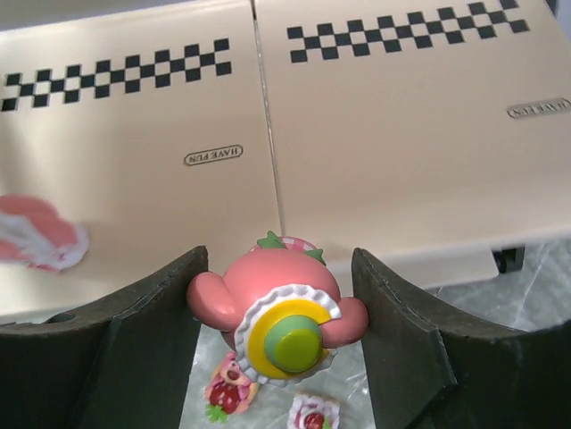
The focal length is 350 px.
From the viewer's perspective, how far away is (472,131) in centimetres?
23.6

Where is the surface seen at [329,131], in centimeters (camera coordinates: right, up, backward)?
(2.6, 5.6, -24.3)

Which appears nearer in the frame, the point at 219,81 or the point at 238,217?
the point at 238,217

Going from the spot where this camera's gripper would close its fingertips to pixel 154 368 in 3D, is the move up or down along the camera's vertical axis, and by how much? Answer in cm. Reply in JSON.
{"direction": "down", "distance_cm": 2.3}

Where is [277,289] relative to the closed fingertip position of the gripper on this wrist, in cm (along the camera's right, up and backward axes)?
(0.1, -0.3, 5.0)

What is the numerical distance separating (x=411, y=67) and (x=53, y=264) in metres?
0.277

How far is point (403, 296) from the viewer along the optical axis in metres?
0.091

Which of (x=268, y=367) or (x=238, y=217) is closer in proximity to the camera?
(x=268, y=367)

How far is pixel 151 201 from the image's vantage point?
0.233m

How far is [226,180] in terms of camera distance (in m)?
0.234

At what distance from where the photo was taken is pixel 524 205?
214 millimetres

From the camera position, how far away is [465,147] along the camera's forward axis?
23.2cm

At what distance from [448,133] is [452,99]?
29 millimetres

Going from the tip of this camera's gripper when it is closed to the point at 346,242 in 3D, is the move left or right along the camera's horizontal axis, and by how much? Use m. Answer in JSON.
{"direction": "right", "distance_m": 0.038}

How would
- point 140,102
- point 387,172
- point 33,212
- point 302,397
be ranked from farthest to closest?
point 302,397
point 140,102
point 387,172
point 33,212

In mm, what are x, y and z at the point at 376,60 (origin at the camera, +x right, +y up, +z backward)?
(64, 115, -264)

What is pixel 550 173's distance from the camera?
22.1 cm

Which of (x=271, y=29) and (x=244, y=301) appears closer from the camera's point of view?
(x=244, y=301)

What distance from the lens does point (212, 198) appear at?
23.0cm

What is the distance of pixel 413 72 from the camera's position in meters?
0.257

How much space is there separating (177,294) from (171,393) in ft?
0.096

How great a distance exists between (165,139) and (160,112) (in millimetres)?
26

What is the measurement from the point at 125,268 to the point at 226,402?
8.06 inches

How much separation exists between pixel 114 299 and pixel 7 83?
11.54 inches

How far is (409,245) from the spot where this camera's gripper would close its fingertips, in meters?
0.097

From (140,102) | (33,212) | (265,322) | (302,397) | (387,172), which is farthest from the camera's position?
(302,397)

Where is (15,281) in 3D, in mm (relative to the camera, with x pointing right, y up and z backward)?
(-174, -43, -217)
